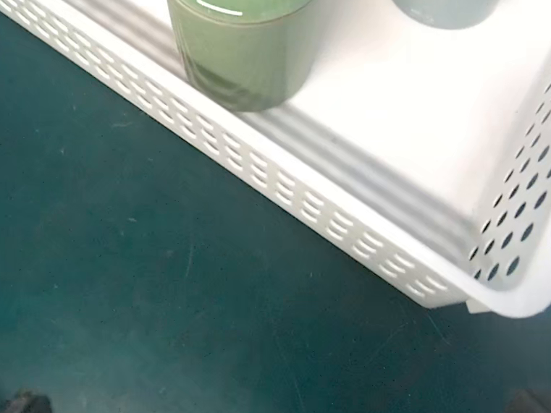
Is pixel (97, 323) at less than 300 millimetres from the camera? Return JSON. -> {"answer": true}
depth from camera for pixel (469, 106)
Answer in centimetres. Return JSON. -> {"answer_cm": 29.7}
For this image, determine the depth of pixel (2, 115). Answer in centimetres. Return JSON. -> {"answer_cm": 27.5}
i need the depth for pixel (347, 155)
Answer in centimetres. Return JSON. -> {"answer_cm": 28.3}
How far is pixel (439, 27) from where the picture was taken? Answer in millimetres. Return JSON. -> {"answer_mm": 307}
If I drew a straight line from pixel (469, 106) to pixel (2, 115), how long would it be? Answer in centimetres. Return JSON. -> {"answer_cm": 27.8}
